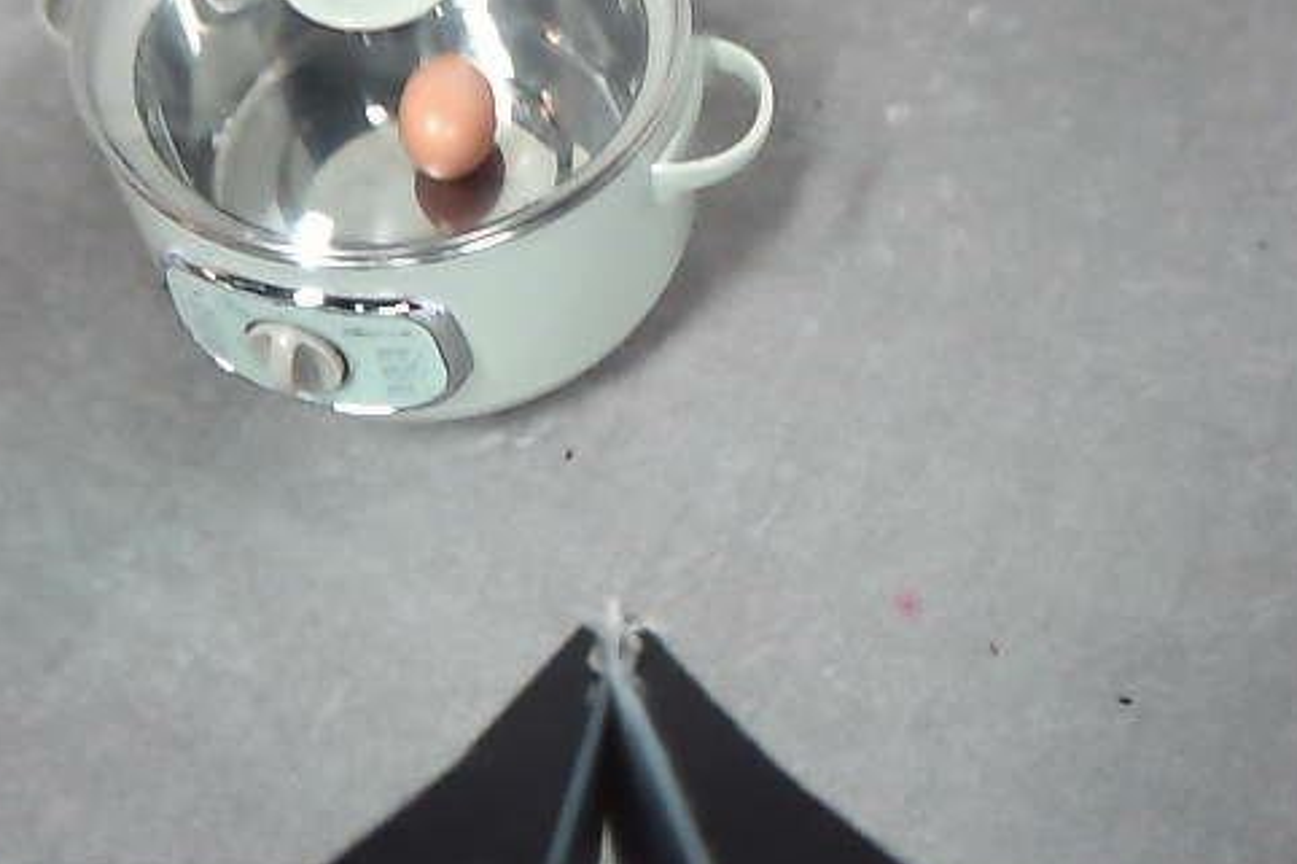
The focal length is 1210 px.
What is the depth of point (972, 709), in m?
0.478
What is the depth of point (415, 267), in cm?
42.2
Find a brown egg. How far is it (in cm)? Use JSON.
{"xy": [445, 106], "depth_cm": 52.0}
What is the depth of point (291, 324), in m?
0.445
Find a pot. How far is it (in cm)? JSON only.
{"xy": [246, 33], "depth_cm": 52.9}
